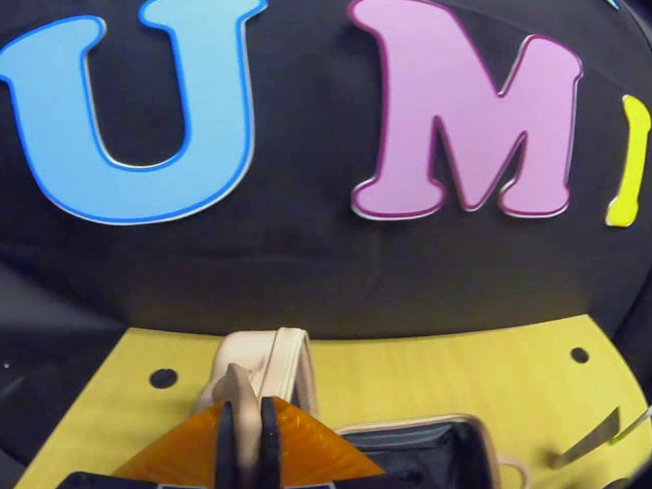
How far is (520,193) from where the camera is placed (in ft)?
1.360

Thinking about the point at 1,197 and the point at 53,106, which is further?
the point at 1,197

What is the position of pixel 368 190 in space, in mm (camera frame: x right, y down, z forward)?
(52, -72, 383)

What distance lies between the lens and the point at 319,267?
1.494 ft

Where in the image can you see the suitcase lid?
[266, 365]

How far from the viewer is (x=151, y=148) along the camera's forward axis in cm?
30.6

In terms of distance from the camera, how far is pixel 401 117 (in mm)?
342

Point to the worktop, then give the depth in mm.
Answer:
(414,377), 546 mm

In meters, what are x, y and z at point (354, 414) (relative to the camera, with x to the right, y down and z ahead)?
(0.061, 0.309, 0.469)

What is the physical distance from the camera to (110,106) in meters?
0.269

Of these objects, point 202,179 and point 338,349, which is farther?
point 338,349

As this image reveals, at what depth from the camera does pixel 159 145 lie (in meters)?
0.307

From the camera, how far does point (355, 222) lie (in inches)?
16.21

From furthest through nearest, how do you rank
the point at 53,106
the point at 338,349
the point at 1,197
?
the point at 338,349
the point at 1,197
the point at 53,106

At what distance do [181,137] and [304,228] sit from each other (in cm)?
19.1

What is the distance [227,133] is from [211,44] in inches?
4.49

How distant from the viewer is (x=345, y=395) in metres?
0.507

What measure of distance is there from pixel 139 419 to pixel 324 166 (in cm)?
50.7

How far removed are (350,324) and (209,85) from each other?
0.470 metres
